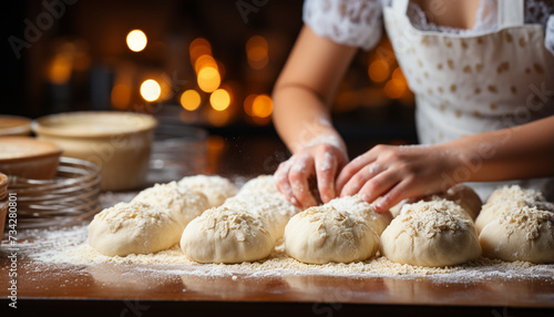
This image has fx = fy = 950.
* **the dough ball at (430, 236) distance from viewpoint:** 107.2 cm
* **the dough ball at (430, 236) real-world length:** 10.8 cm
